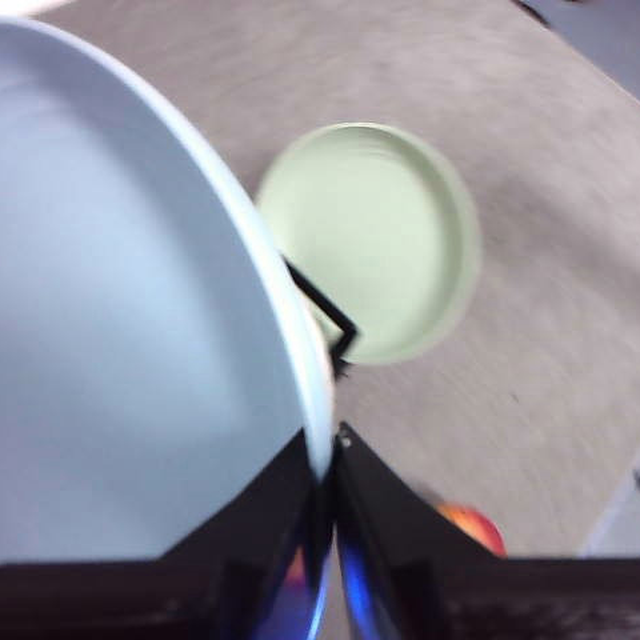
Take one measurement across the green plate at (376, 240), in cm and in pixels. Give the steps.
Actual size ≈ 19.3 cm
Opposite edges: (322, 128), (439, 341)
Apparent size = sqrt((439 - 322)^2 + (341 - 128)^2) = 243 px
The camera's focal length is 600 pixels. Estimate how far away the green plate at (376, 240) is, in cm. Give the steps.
Depth = focal length * actual size / apparent size = 600 * 19.3 / 243 = 47.7 cm
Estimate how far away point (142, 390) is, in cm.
15.7
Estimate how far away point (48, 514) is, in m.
0.19
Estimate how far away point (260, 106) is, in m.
0.69
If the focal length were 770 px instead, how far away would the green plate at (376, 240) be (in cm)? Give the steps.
Depth = focal length * actual size / apparent size = 770 * 19.3 / 243 = 61.2 cm
